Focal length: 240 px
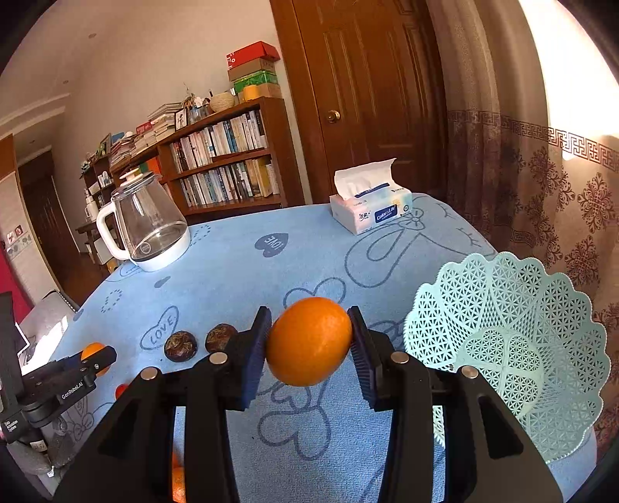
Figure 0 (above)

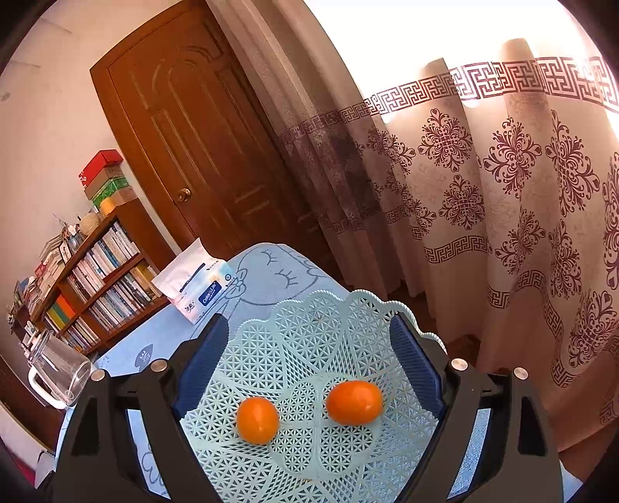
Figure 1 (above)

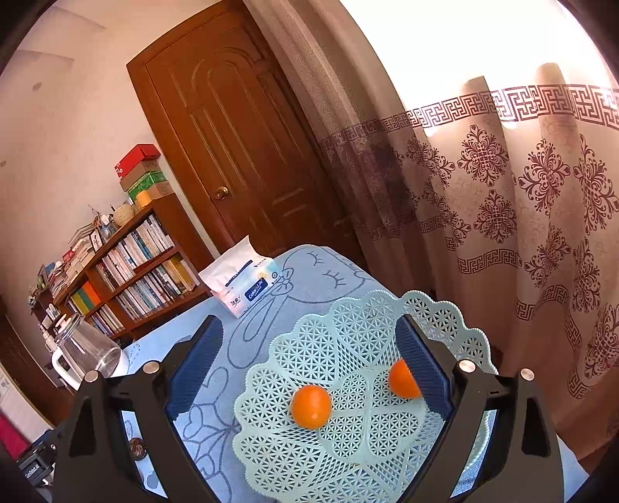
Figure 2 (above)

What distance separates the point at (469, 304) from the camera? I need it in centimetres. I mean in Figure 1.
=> Approximately 62.5 cm.
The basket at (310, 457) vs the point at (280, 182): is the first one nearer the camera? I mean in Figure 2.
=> Yes.
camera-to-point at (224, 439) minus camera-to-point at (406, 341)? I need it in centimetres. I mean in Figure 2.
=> Approximately 10.5 cm.
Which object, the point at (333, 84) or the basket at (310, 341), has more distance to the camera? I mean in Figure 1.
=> The point at (333, 84).
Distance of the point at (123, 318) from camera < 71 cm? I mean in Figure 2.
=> No.
